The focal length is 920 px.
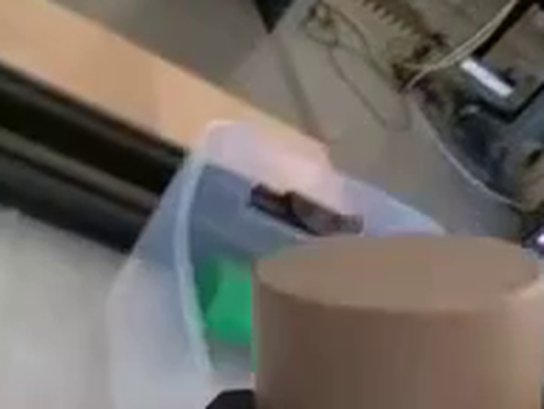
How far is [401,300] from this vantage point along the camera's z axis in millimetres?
83

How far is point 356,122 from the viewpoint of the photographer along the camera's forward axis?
3.22 m

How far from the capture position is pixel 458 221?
318.0 cm

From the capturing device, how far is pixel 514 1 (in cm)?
400.7

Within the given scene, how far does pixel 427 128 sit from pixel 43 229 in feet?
11.27

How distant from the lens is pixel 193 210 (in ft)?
1.13

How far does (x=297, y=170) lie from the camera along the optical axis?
35.8 cm

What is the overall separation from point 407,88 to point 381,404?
3895 mm

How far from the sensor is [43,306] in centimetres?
33.7

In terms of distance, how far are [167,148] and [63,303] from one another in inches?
4.59

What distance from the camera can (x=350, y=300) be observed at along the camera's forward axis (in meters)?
0.08

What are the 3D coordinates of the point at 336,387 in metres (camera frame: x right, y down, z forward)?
(0.006, 0.017, 0.083)

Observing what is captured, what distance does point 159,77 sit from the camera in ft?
1.72

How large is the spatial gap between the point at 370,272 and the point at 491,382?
0.67 inches

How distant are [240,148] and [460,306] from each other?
261mm

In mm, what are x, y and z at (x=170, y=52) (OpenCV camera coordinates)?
(-288, -430, 2677)

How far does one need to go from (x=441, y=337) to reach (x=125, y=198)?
0.32 m

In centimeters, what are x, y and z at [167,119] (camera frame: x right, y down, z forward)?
(-5.4, -4.3, 48.6)
